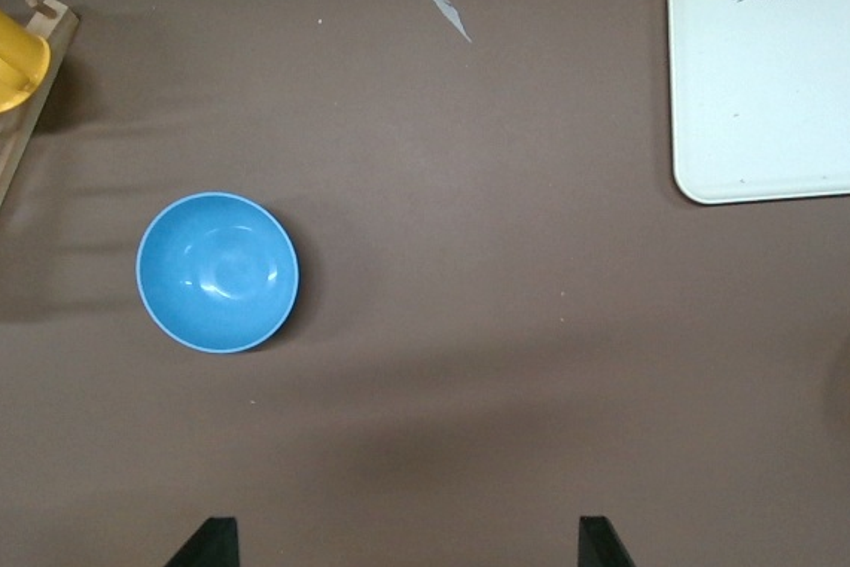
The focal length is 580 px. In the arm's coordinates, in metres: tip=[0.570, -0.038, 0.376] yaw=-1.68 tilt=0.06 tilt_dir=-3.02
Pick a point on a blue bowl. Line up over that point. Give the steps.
Blue bowl: at (219, 274)
Going straight down, the gripper lands at: (430, 319)
Offset right in the image ≈ -0.188 m
Offset up in the image ≈ 0.048 m
Image right, in the arm's axes = (cos(yaw), sin(yaw)) = (cos(-1.68), sin(-1.68)) = (-0.109, -0.994)
Image up, in the arm's axes = (-sin(yaw), cos(yaw)) = (0.994, -0.109)
Move = offset right × image right + offset up × image up = -0.188 × (-0.109, -0.994) + 0.048 × (0.994, -0.109) = (0.068, 0.182) m
New position = tip + move = (0.570, -0.038) + (0.068, 0.182) = (0.638, 0.144) m
Length of the move = √(0.068² + 0.182²) = 0.194 m
Already lined up (within 0.02 m)? 0.194 ≥ 0.02, so no
